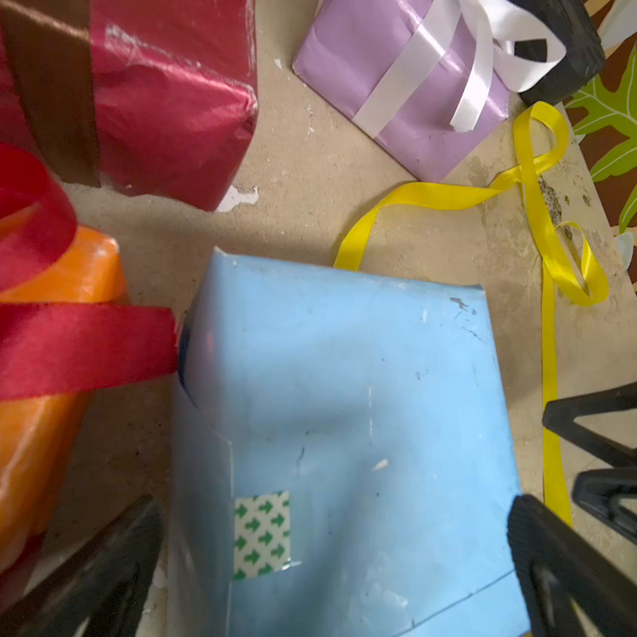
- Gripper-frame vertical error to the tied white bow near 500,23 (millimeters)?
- Go 143 millimeters up.
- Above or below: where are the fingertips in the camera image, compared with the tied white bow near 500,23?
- The fingertips appear below the tied white bow near 500,23 in the camera image.
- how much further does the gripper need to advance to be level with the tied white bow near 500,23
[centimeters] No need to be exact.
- 23 centimeters forward.
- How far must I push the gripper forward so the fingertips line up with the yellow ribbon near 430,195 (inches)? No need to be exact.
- Around 9 inches forward.
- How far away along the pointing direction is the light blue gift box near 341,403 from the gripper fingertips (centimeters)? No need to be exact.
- 3 centimeters ahead.
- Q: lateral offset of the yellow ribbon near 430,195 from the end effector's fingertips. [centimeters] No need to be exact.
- Best guess: 7 centimeters right.
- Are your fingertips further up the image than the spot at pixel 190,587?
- Yes.
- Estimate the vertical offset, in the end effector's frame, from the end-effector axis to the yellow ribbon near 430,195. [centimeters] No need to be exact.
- It's 4 centimeters up in the gripper's frame.
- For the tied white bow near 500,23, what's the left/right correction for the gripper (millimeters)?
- I'd say 104 millimeters right.
